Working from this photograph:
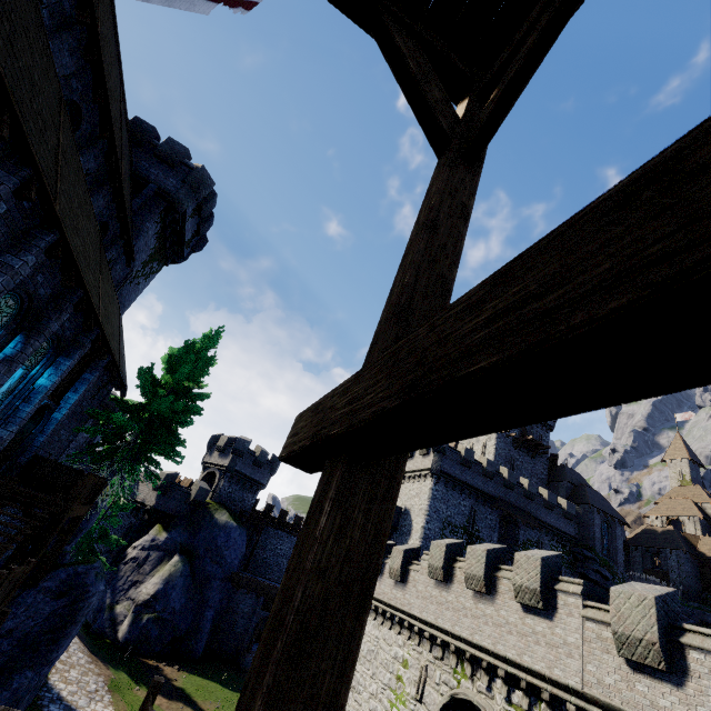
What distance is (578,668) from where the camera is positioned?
11.9 meters

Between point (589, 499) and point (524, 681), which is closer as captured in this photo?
point (524, 681)

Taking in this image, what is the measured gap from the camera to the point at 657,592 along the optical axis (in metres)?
11.0

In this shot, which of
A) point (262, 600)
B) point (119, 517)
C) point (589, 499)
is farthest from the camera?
point (589, 499)

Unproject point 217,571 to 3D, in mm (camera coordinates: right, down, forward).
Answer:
(-12140, 18966, 31203)

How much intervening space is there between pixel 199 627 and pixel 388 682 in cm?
1704

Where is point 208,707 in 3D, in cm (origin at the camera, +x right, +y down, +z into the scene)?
(-877, 2094, 2117)

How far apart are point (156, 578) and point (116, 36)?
34.5m

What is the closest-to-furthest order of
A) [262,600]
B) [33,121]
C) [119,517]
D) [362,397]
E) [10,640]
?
[362,397], [33,121], [10,640], [262,600], [119,517]

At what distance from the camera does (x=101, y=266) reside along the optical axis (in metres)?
14.5

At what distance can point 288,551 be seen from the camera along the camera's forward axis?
40.9 meters

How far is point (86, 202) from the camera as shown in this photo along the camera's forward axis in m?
12.0

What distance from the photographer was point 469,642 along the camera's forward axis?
15.9m

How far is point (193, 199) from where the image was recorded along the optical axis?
23609 millimetres

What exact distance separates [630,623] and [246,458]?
34.8 meters

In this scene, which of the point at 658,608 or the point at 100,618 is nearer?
the point at 658,608

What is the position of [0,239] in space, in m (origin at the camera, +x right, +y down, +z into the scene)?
(-8.01, -2.62, 8.02)

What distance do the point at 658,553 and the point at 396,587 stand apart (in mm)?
43690

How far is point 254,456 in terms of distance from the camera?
39.8m

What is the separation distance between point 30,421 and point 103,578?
7398 mm

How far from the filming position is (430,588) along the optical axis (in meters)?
19.5

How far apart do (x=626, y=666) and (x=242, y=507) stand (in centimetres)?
3534

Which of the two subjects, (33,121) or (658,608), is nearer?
(33,121)
